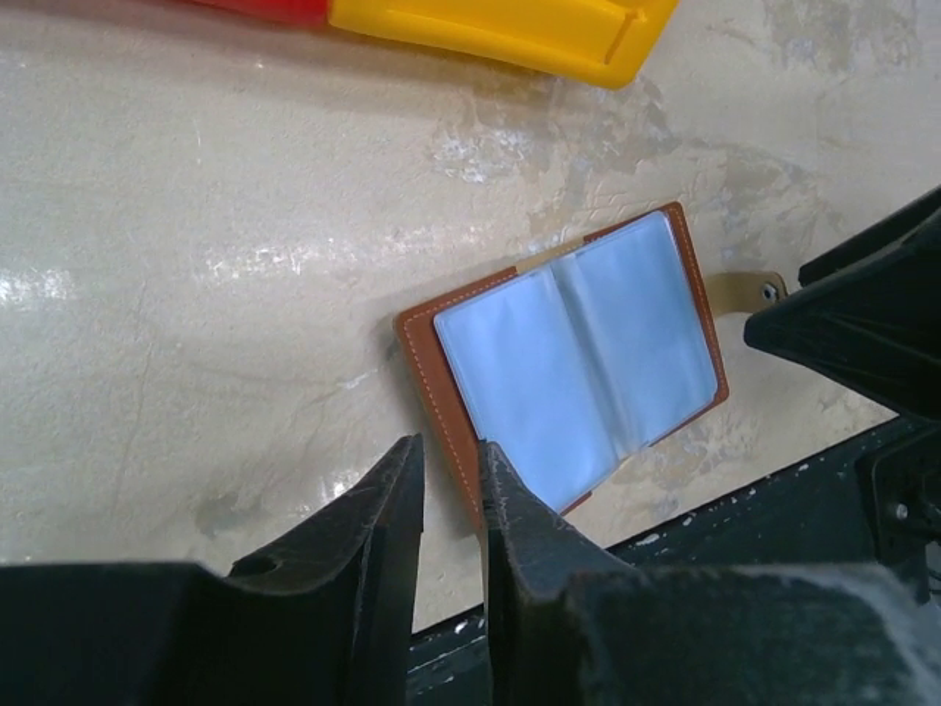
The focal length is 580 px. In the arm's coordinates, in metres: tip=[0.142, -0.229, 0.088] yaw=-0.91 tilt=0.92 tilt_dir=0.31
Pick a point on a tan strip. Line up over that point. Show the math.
Tan strip: at (746, 293)
Going straight down, the gripper lands at: (372, 422)
Error right in the picture ≈ 0.198 m
Error up in the picture ≈ 0.060 m
Picture right, in the arm's axes = (cos(yaw), sin(yaw)) = (cos(-0.91), sin(-0.91)) = (0.614, -0.790)
Picture up, in the arm's axes = (-sin(yaw), cos(yaw)) = (0.790, 0.614)
Move = error right × picture right + error up × picture up = 0.198 × (0.614, -0.790) + 0.060 × (0.790, 0.614) = (0.169, -0.120) m
New position = tip + move = (0.142, -0.229) + (0.169, -0.120) = (0.311, -0.349) m
Length of the move = √(0.169² + (-0.120)²) = 0.207 m
Already lined up (within 0.02 m)? 0.207 ≥ 0.02, so no
